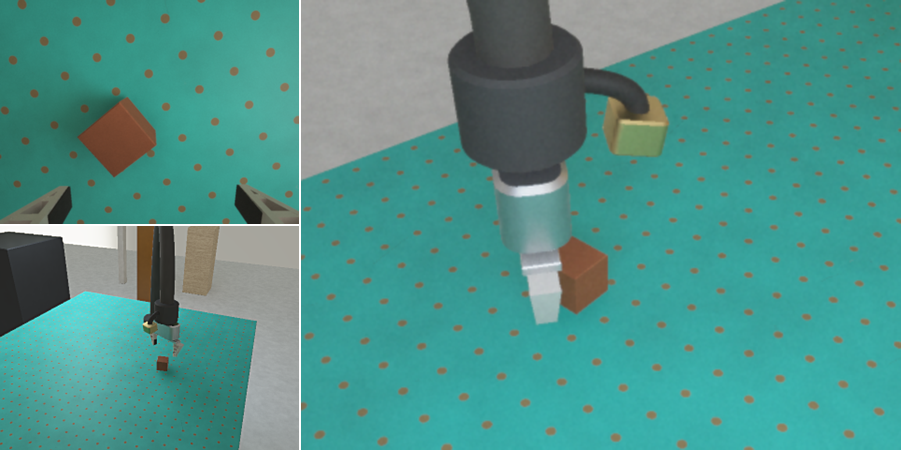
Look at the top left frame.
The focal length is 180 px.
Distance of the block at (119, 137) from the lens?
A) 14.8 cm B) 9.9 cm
B
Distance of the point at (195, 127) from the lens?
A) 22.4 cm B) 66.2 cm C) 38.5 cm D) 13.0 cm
D
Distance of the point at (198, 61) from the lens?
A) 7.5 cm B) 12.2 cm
B
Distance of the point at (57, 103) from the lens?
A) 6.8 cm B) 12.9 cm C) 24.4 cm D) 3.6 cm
B
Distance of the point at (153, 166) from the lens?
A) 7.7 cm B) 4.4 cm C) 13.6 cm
C
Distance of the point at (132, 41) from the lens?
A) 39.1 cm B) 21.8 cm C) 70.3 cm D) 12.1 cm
D
